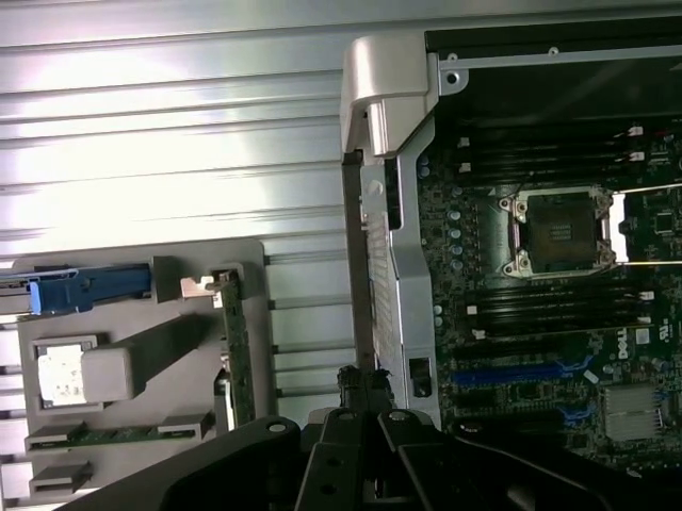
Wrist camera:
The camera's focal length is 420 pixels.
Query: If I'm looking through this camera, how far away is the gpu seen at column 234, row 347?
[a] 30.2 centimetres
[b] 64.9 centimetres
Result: [a]
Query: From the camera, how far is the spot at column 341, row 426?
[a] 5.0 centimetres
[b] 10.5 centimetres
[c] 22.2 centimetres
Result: [b]
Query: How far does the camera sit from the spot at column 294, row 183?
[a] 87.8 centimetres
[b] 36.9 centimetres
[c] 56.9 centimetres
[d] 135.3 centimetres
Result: [b]
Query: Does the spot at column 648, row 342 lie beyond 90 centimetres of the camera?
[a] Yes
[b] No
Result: [b]
